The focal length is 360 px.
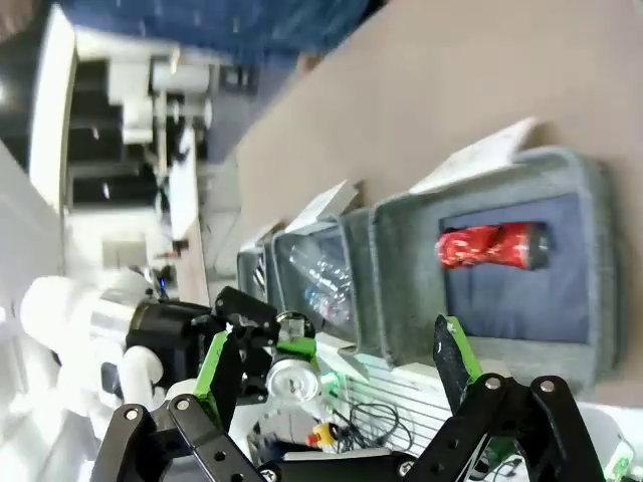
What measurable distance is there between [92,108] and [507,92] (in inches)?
226.83

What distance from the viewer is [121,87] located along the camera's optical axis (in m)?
4.218

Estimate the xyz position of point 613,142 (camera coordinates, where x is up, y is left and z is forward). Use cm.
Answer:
(10.4, -28.6, 26.6)

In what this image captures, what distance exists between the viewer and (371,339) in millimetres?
538

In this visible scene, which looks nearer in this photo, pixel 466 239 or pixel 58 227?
pixel 466 239

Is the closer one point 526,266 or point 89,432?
point 526,266

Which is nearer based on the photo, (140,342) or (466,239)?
(140,342)

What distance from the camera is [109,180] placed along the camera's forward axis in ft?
16.488

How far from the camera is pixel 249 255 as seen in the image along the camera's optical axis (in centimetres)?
107.4

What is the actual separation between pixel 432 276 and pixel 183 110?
4.872m

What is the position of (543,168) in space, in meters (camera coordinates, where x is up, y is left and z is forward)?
(0.081, -0.225, 0.319)

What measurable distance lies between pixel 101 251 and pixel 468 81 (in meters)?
5.883

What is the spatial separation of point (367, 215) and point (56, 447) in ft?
13.356

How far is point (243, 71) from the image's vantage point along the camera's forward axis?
3.634 metres

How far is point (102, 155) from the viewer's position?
473.2cm

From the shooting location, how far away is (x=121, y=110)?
15.140 feet

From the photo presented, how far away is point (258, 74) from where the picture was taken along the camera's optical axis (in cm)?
341.9
